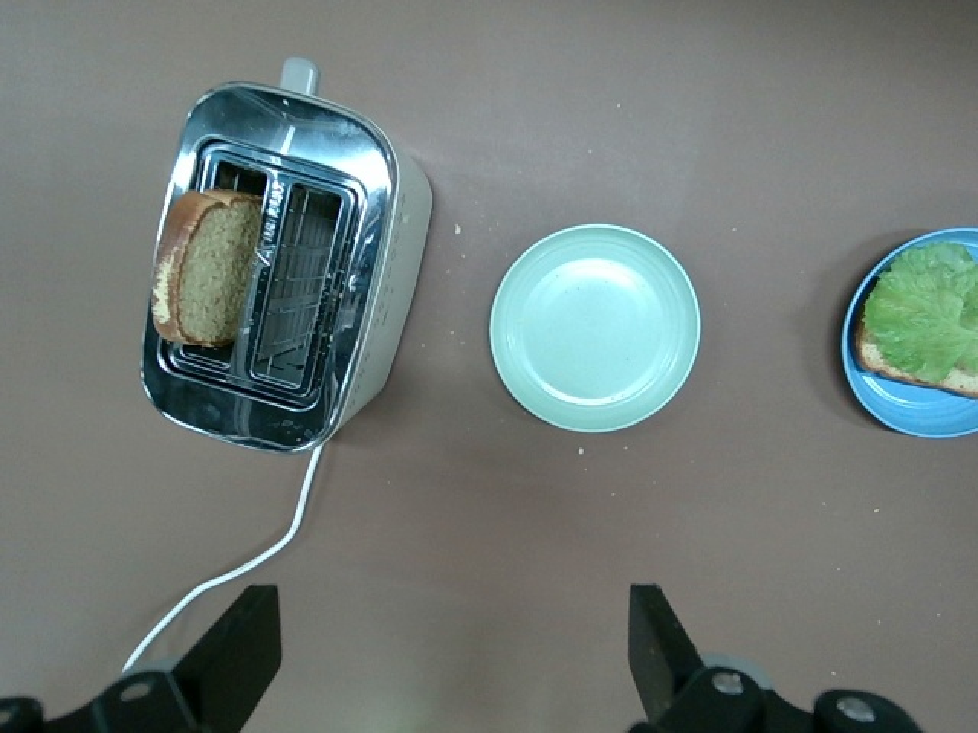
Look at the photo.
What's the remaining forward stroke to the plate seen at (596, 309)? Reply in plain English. Roughly 0.420 meters ahead of the tips.
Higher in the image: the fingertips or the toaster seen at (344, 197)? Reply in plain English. The toaster seen at (344, 197) is higher in the image.
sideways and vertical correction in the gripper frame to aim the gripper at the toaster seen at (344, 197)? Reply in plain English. Shift 0.089 meters to the left and 0.158 meters up.
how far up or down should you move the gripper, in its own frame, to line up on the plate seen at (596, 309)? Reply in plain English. For the arm to point straight at the plate seen at (596, 309), its up/down shift in the gripper frame is 0.088 meters up.
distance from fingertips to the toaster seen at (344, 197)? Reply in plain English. My estimate: 0.303 meters.
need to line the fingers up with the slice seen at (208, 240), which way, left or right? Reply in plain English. Should be left.
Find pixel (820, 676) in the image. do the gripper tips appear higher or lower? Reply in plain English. The gripper tips are higher in the image.
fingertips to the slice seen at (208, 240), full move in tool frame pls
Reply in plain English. In the end effector's own frame, reaching the slice seen at (208, 240) takes a move of 0.171 meters to the left, 0.127 meters up and 0.222 meters forward.
